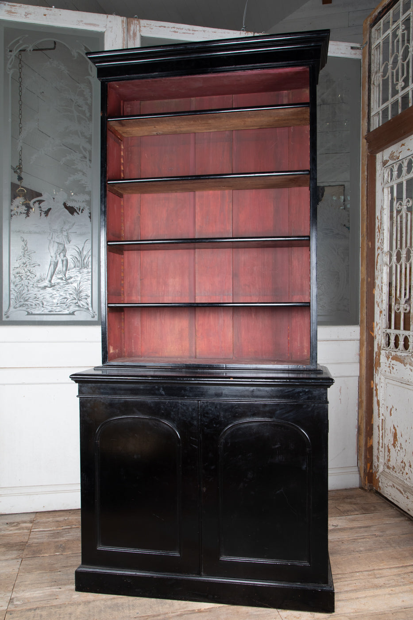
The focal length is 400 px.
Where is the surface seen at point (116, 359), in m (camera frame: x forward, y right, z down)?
(2.26, -0.50, 0.28)

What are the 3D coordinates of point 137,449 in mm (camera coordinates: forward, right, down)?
(1991, -344, 689)

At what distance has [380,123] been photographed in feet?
9.51

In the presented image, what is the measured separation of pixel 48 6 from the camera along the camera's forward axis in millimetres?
3350

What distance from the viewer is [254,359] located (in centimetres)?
231

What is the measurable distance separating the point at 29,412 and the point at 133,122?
6.66 ft

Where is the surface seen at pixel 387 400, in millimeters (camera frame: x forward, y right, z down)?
(2893, 1298, 647)

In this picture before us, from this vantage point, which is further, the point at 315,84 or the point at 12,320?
the point at 12,320

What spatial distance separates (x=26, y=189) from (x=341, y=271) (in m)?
2.32

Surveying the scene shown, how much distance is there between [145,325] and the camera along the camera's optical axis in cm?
248

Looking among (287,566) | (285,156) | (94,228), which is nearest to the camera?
(287,566)

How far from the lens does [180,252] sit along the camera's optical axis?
8.12 feet

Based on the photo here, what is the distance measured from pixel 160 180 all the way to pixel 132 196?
0.42 metres

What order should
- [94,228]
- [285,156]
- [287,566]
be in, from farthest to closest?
[94,228]
[285,156]
[287,566]

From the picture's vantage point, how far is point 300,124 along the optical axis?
90.9 inches

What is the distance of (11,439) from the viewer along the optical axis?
2.81 meters

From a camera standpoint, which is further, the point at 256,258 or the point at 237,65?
the point at 256,258

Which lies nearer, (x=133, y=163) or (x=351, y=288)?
(x=133, y=163)

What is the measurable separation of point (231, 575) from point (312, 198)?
6.01ft

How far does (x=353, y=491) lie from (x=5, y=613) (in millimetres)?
2328

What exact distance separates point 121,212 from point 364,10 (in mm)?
3037

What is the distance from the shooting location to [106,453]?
79.0 inches

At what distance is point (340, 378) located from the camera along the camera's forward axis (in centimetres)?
306
